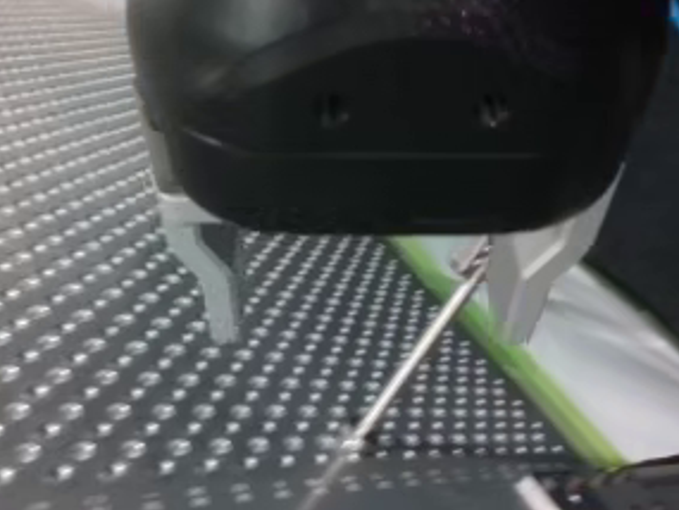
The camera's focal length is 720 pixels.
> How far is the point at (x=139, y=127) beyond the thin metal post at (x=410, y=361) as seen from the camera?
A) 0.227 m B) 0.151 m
A) 0.227 m
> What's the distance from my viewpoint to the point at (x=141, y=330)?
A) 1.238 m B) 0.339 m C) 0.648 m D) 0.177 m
B) 0.339 m
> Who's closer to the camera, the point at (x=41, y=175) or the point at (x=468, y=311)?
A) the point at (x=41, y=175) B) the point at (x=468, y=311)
A) the point at (x=41, y=175)
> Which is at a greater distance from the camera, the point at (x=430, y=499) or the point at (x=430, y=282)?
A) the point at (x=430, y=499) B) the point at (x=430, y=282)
B) the point at (x=430, y=282)
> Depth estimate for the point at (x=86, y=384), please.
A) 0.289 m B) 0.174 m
A) 0.289 m
